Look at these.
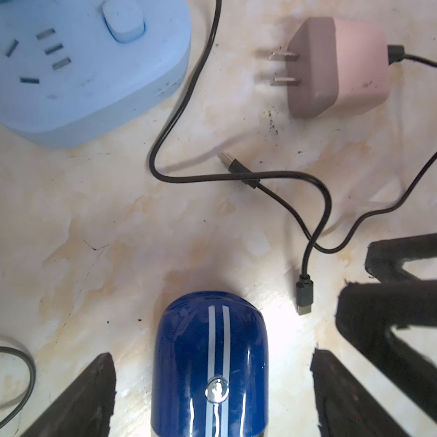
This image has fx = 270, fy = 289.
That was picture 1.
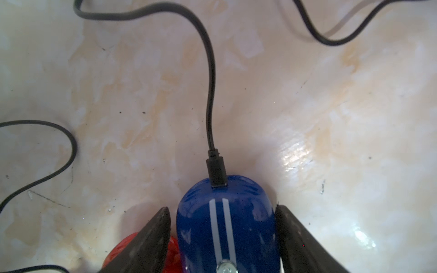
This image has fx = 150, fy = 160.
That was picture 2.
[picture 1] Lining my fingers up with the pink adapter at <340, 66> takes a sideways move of 67 mm to the right.
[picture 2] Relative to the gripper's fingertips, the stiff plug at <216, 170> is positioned 2 mm to the left, 31 mm up and 6 mm forward.
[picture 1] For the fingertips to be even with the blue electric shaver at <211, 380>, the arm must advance 15 mm.
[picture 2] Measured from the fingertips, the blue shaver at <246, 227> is 25 mm away.
